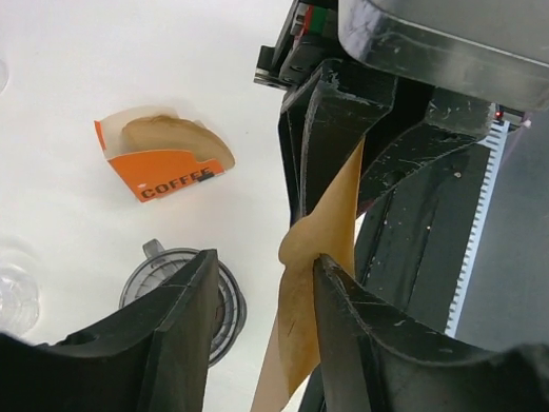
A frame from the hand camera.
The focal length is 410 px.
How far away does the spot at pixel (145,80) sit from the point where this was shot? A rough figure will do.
About 634 millimeters.
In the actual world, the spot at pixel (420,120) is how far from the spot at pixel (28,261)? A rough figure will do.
About 594 millimeters.
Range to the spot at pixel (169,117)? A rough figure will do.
About 520 millimeters.
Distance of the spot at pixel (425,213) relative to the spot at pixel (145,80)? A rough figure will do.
About 461 millimeters.
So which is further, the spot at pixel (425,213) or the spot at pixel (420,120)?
The spot at pixel (425,213).
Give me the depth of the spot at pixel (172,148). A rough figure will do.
About 515 millimeters.
